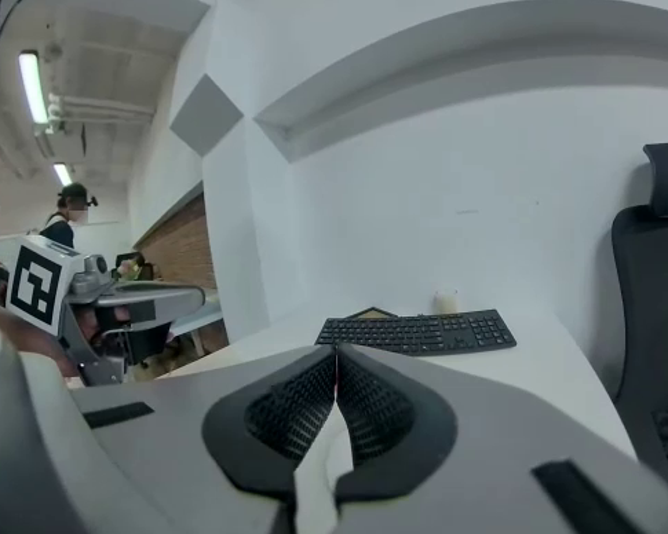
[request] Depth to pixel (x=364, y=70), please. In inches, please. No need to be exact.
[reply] Somewhere near 18 inches.
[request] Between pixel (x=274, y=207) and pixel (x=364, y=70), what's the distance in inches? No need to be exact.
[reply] roughly 22 inches
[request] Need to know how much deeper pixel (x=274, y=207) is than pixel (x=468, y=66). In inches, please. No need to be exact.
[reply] Pixel (x=274, y=207) sits 15 inches further back.
